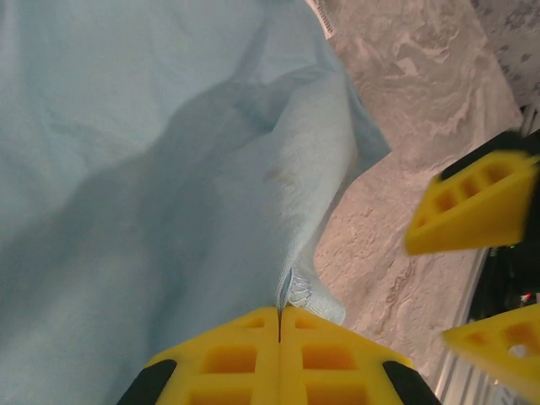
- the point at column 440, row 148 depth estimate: 338 mm.
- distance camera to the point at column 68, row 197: 143 mm.
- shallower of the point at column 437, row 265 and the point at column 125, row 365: The point at column 125, row 365.
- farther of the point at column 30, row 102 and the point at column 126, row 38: The point at column 126, row 38.
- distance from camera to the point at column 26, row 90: 137 mm.
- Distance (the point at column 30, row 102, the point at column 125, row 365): 120 mm.
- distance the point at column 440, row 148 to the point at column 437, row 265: 120 mm.
